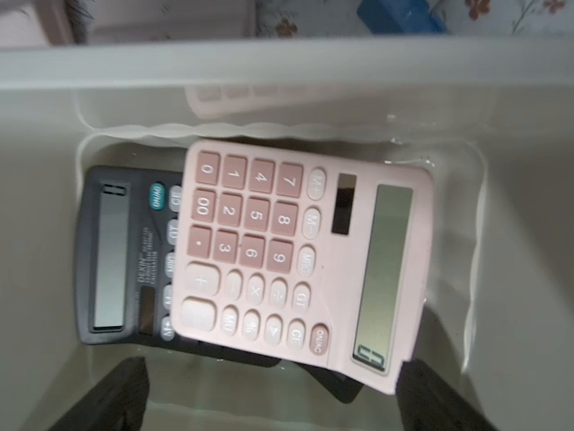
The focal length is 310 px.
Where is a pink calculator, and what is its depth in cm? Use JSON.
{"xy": [308, 233], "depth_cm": 17.3}
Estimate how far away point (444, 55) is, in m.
0.081
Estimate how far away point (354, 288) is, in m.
0.165
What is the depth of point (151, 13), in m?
0.215
